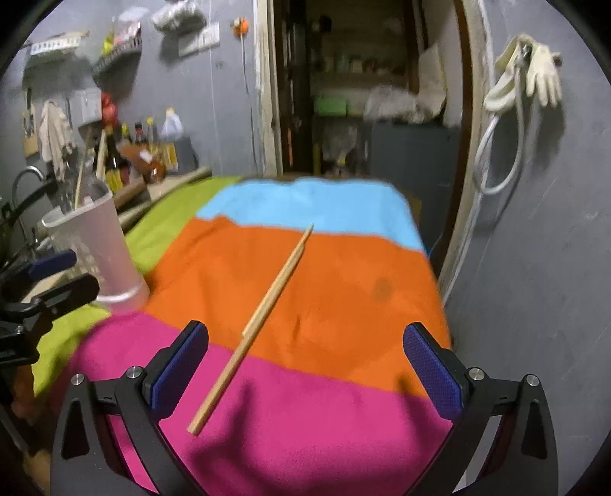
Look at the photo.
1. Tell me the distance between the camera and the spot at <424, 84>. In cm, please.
about 111.9 centimeters
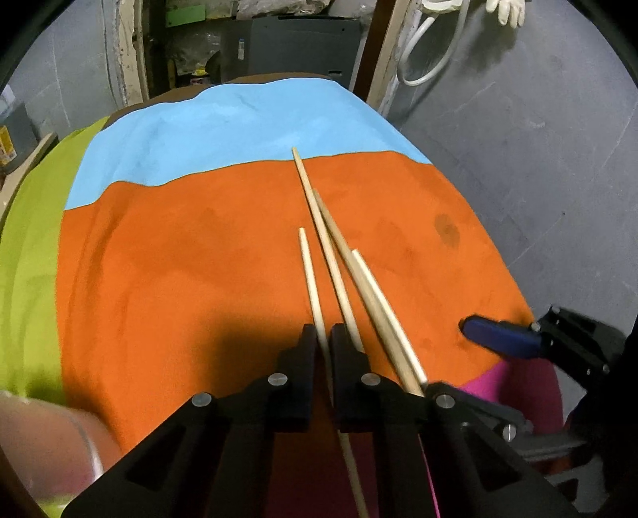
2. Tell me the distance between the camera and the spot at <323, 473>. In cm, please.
about 8.4 centimeters
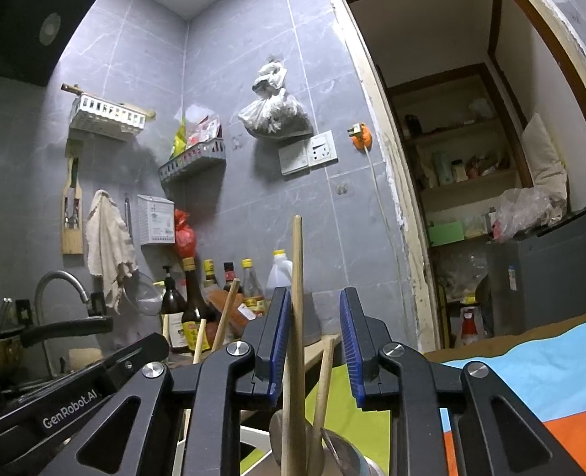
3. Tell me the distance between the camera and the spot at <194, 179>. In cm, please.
about 99.4 centimeters
